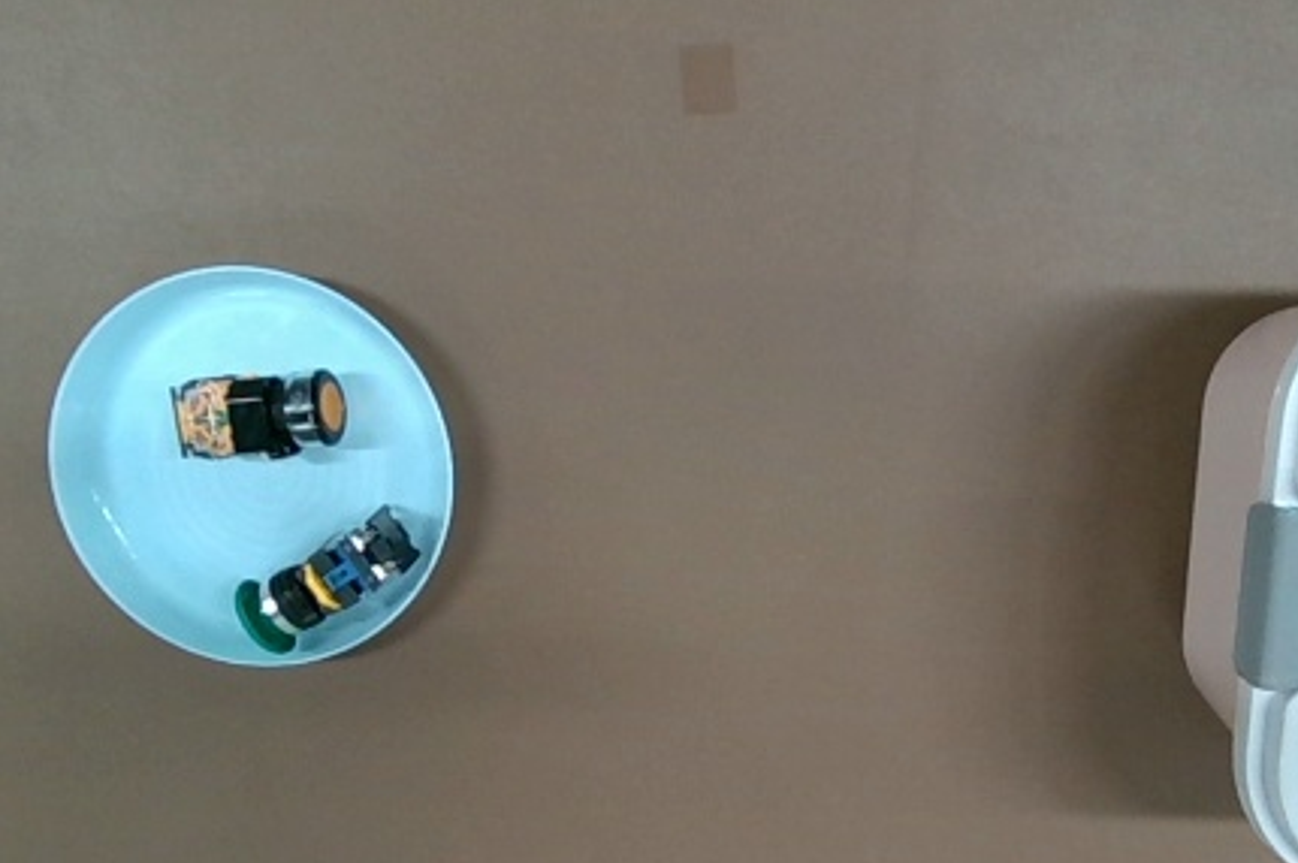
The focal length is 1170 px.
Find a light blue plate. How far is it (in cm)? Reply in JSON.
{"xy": [170, 529], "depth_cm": 55.5}
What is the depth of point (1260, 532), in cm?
40.1
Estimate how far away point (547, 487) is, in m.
0.552
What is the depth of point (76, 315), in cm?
53.9
